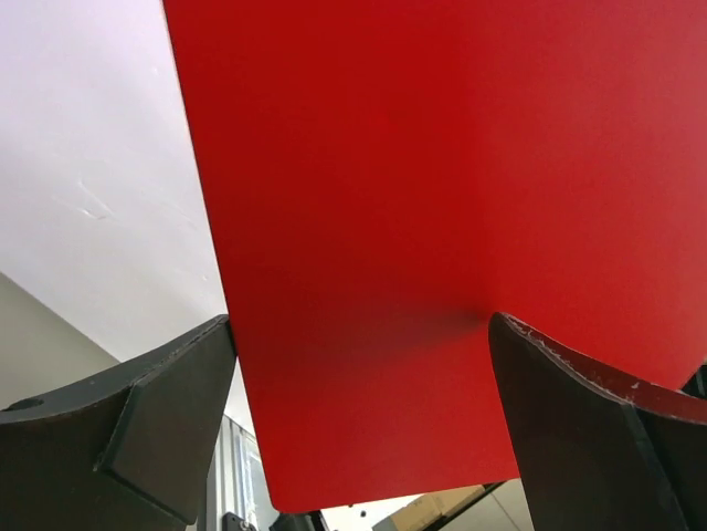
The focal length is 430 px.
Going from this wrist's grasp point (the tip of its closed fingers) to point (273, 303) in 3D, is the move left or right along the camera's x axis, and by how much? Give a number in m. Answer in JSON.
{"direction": "left", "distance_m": 0.029}

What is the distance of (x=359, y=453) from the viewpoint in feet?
0.57

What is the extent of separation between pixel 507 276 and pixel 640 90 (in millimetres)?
70

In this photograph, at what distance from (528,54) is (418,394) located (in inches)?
4.74

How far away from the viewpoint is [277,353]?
0.492 ft

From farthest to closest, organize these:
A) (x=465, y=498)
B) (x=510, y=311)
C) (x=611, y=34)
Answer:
(x=465, y=498)
(x=510, y=311)
(x=611, y=34)

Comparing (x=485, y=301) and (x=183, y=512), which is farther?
(x=485, y=301)

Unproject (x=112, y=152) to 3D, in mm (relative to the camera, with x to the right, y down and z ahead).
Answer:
(-335, -155, 580)

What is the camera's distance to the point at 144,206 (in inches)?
24.47

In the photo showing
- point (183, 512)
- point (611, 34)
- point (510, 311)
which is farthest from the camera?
point (510, 311)

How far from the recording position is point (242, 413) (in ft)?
2.76

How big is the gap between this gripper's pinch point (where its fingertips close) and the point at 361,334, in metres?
0.005

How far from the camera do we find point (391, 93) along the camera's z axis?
0.12 metres

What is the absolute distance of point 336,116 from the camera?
0.408 ft

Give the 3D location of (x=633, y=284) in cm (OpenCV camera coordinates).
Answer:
(10.2, 0.7, 15.8)

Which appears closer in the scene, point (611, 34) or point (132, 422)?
point (132, 422)

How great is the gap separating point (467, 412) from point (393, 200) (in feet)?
0.30

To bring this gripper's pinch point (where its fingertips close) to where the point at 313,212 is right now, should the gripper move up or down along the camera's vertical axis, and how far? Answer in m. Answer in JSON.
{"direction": "up", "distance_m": 0.035}

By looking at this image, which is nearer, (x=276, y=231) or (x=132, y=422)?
(x=132, y=422)

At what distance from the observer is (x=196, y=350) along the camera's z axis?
11.2 centimetres

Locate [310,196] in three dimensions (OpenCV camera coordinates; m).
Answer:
(-0.015, -0.021, 0.131)

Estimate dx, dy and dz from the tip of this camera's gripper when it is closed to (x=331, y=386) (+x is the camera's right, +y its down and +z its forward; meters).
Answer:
(-0.011, 0.026, 0.012)

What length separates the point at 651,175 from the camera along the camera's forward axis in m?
0.14

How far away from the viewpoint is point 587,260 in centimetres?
15.3

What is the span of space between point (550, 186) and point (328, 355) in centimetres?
9.5

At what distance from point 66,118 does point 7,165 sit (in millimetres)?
97

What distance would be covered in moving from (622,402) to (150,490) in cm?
9.3
